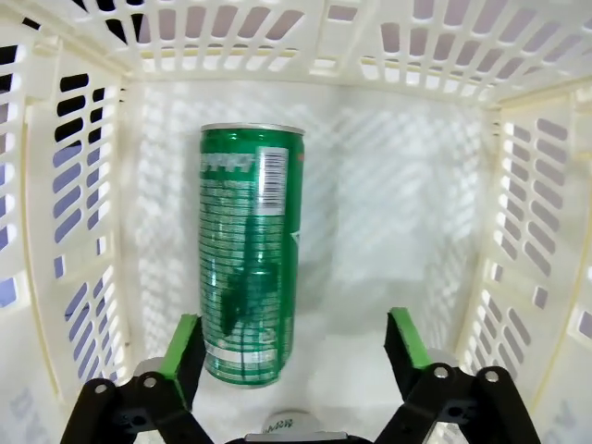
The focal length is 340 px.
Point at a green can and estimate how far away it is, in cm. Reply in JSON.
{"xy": [252, 161], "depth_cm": 13.6}
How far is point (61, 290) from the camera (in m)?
0.128
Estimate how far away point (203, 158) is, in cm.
14.3
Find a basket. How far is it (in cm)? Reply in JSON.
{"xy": [442, 111], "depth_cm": 18.5}
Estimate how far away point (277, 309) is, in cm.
15.2
